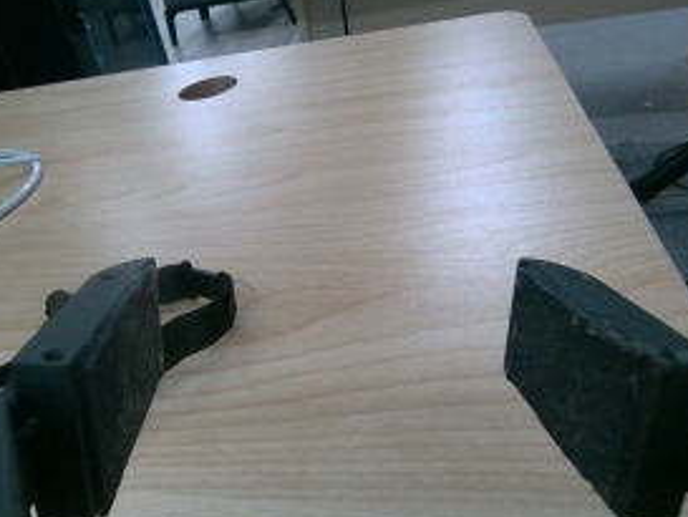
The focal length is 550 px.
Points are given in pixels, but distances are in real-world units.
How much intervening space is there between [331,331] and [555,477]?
0.084 meters

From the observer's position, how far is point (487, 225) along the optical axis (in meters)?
0.232

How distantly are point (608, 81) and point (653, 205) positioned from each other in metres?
0.713

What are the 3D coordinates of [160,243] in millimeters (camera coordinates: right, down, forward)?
(-89, -7, 258)

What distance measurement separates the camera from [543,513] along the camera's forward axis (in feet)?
0.447

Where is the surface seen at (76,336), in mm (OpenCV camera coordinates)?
(-36, 10, 70)

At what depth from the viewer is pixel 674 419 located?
71mm

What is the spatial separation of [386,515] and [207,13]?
405.2 cm

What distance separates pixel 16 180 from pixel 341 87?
0.229m

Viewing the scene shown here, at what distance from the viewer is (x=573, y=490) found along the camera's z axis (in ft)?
0.459

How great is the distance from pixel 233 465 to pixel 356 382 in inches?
1.80

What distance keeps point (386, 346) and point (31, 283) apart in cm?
17.4

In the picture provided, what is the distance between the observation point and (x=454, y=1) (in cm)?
139.9

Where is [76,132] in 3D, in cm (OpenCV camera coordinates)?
(-20.4, -9.7, 40.2)

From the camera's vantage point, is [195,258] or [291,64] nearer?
[195,258]

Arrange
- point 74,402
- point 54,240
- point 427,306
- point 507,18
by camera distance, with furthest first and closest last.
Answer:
point 507,18 → point 54,240 → point 427,306 → point 74,402

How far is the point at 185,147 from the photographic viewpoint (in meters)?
0.345

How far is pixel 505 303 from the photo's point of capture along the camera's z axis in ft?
0.638

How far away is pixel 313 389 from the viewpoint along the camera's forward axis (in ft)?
0.575

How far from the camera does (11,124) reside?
1.464 feet

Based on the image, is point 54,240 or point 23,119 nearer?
point 54,240

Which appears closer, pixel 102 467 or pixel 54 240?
pixel 102 467

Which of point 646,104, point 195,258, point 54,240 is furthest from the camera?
point 646,104
